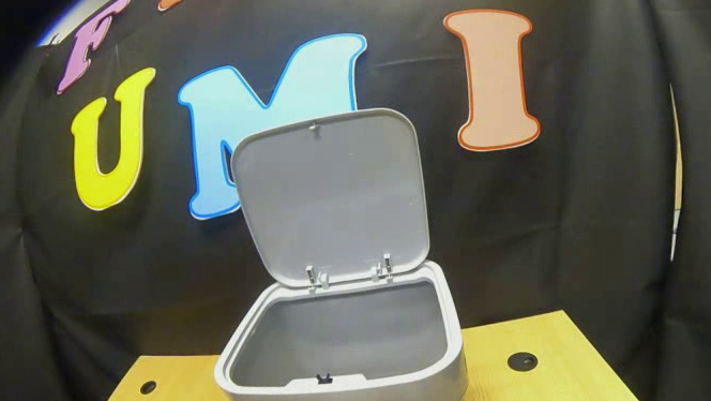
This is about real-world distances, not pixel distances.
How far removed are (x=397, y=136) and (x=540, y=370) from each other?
489mm

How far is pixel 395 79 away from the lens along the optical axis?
0.564 meters

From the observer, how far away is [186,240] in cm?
65.1

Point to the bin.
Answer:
(347, 374)

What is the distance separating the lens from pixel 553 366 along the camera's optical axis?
0.450 meters

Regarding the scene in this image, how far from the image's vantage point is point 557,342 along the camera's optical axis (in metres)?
0.512

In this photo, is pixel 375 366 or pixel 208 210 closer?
pixel 375 366

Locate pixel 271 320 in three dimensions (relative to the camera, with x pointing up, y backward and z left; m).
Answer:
(-0.148, -0.373, 0.106)

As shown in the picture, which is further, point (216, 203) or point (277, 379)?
point (216, 203)

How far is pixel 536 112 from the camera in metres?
0.563

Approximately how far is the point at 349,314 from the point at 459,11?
0.601 m

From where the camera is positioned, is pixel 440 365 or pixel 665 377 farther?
pixel 665 377

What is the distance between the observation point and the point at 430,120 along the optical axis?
57.6 centimetres

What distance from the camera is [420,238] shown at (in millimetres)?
368

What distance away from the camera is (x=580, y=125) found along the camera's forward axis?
551 millimetres

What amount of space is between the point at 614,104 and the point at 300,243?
610 millimetres

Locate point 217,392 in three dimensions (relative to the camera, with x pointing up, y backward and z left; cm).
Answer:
(-42.6, -59.6, 34.0)

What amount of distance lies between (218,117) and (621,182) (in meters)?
0.770
